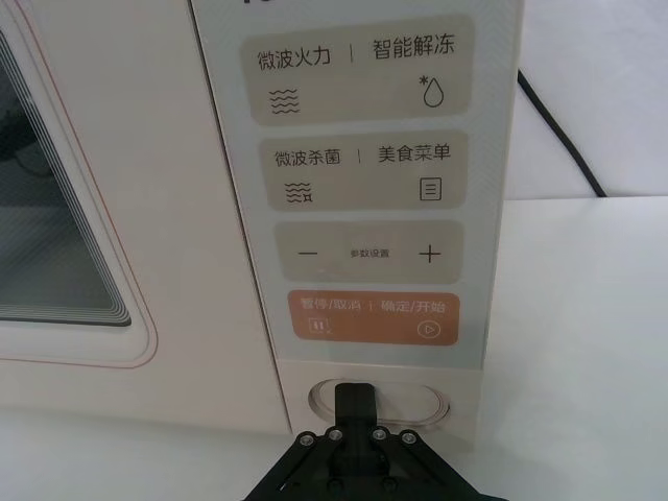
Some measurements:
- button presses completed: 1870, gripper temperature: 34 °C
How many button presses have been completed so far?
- So far, 1870 button presses have been completed.
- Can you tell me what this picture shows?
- A black gripper is positioned in front of the oval button below the control panel of a pale microwave with Chinese labels, standing on a white surface.
- In terms of depth, which comes first from the camera: the spot at (x=172, y=164) or the button near (x=411, y=405)? Tell me briefly.
- That would be the spot at (x=172, y=164).
- What distance is there between the orange key near (x=374, y=316) and the button near (x=411, y=405)? Tell me briefly.
- Best guess: 48 millimetres.
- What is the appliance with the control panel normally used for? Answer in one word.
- Heating
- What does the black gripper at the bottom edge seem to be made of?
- Black plastic or metal
